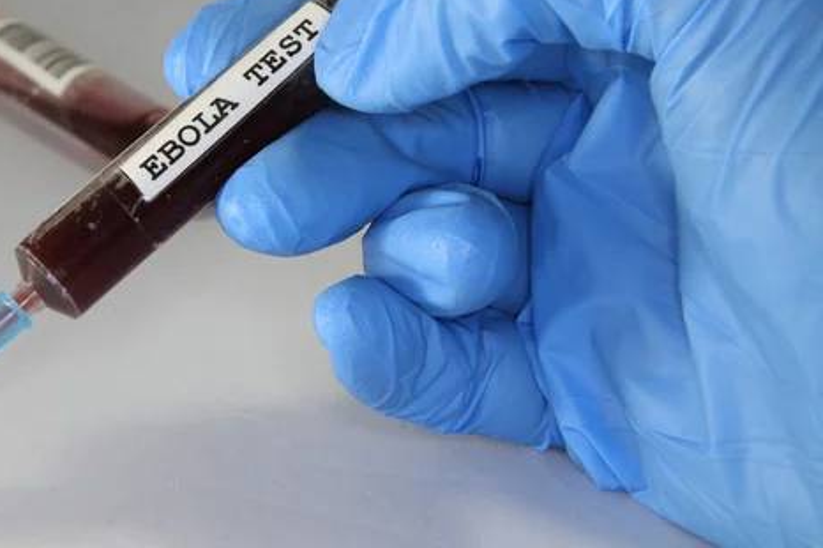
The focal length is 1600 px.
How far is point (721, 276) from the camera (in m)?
0.213
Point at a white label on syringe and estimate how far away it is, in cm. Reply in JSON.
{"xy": [223, 103], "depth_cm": 22.2}
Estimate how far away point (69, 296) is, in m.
0.215
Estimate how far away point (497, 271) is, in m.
0.226
